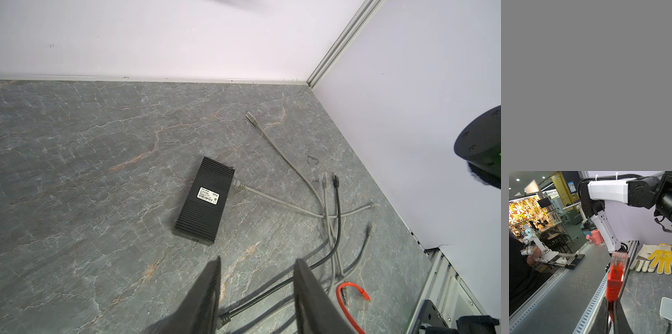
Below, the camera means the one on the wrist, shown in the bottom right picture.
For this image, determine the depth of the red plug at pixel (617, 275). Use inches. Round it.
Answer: The red plug at pixel (617, 275) sits about 3 inches away.
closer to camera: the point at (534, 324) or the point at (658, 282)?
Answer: Pretty sure it's the point at (658, 282).
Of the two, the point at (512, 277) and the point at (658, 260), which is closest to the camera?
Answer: The point at (658, 260) is in front.
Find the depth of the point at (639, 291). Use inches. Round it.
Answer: Maybe 15 inches.
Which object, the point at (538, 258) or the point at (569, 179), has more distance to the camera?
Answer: The point at (538, 258).
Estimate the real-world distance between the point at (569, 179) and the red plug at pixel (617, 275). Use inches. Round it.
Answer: 37 inches or so.
